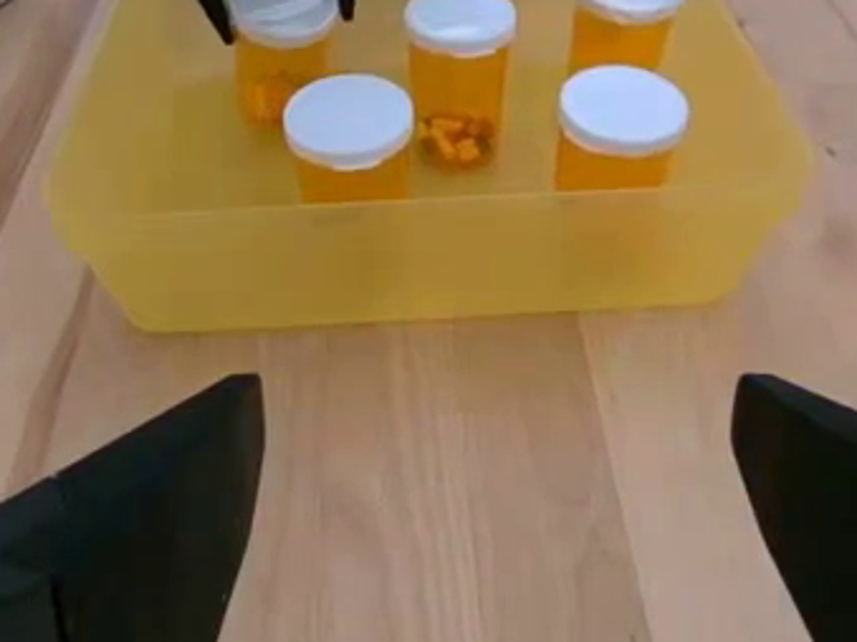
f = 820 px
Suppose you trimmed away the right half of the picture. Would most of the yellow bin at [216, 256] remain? yes
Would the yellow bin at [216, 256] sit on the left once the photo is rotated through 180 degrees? no
